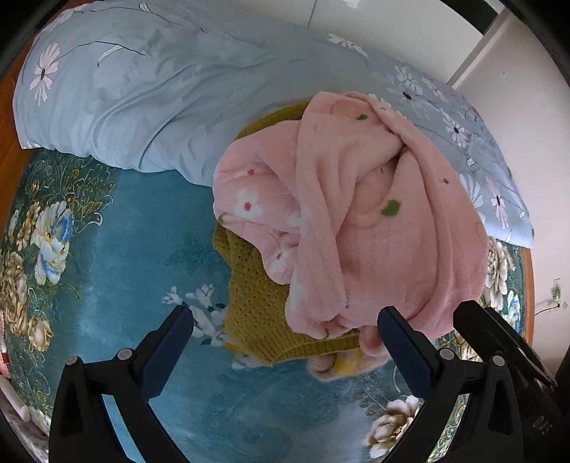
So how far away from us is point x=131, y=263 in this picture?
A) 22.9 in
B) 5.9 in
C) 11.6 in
C
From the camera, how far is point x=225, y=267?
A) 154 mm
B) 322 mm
B
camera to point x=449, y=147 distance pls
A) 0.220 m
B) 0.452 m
B
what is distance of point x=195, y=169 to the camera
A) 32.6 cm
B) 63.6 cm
A
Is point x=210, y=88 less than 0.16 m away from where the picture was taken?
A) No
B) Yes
A
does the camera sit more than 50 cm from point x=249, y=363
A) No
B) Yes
A
